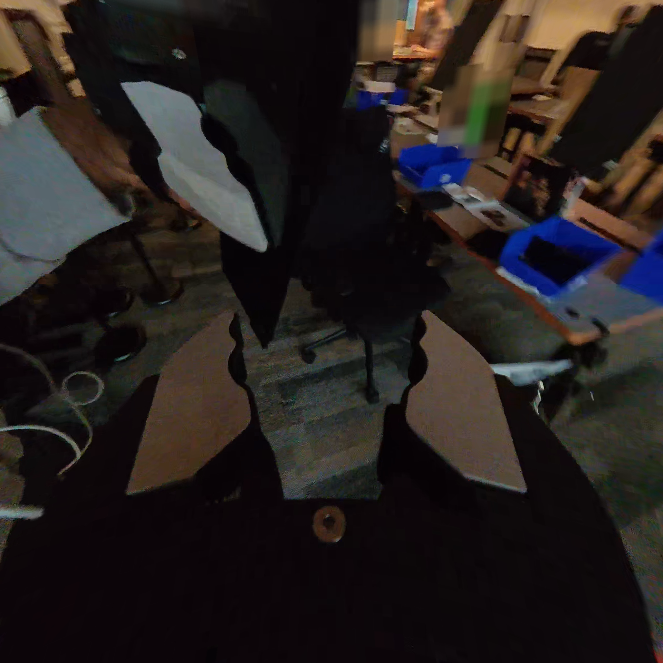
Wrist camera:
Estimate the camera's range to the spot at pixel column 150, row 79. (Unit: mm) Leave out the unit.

131

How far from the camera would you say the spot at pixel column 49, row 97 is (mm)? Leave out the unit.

1018

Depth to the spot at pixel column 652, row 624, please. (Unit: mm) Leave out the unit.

883

